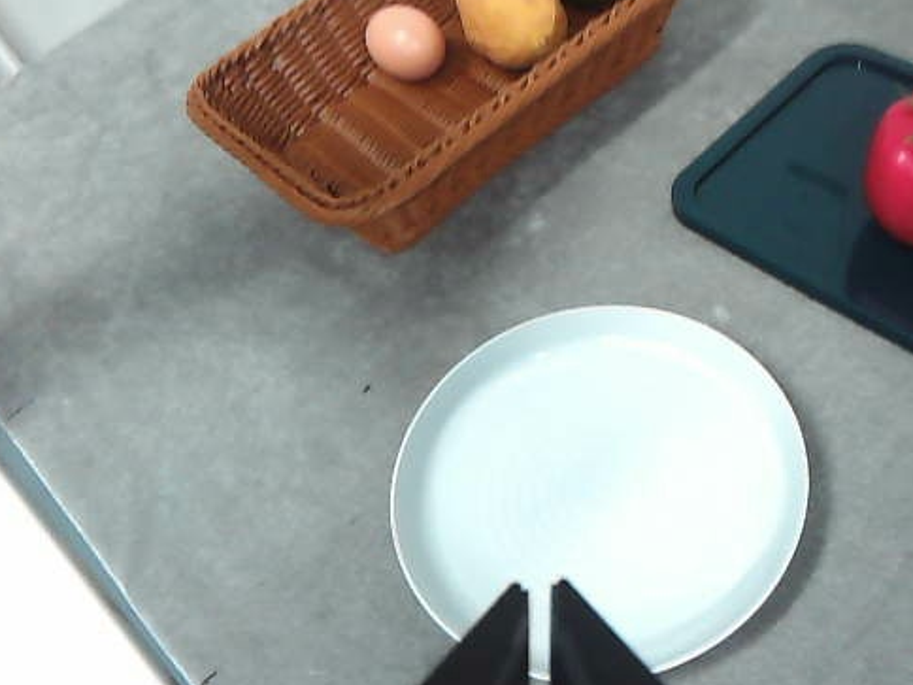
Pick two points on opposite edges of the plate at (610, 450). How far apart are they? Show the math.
Real size ≈ 18.6 cm
Opposite edges: (390, 500), (808, 479)
Size in pixels = √((808 - 390)² + (500 - 479)²) = 419 px
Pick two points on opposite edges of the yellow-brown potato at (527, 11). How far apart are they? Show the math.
Real size ≈ 6.7 cm
Opposite edges: (459, 11), (564, 11)
Size in pixels = 564 - 459 = 105 px
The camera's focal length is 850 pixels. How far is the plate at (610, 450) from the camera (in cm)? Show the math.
Distance = focal length · real size / size in pixels = 850 · 18.6 / 419 = 37.7 cm
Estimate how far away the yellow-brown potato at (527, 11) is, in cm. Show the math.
Distance = focal length · real size / size in pixels = 850 · 6.7 / 105 = 54.2 cm
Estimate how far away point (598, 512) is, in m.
0.385
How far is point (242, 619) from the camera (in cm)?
39.7
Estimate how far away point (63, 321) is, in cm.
53.3
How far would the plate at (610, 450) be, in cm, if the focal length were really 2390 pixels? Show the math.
Distance = focal length · real size / size in pixels = 2390 · 18.6 / 419 = 106.1 cm
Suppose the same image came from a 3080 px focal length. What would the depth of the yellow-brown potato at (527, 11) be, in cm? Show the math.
Distance = focal length · real size / size in pixels = 3080 · 6.7 / 105 = 196.5 cm
